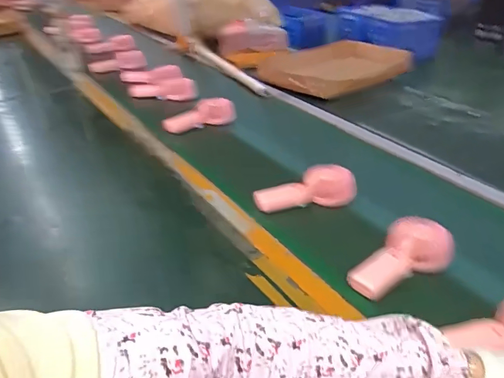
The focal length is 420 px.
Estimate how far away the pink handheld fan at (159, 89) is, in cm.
127.7
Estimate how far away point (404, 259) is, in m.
0.606
